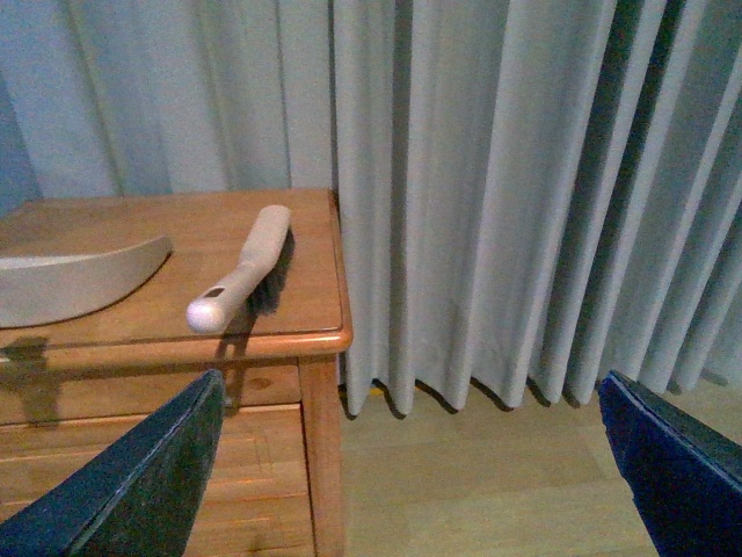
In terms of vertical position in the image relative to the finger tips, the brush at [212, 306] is further up.
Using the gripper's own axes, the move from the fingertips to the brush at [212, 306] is 119 mm to the left, 106 mm down and 195 mm forward.
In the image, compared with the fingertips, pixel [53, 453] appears lower.
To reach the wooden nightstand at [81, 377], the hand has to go left.
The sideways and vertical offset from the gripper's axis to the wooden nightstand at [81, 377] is 280 mm to the left and 221 mm down.
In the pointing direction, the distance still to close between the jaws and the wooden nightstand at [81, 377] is 251 mm.
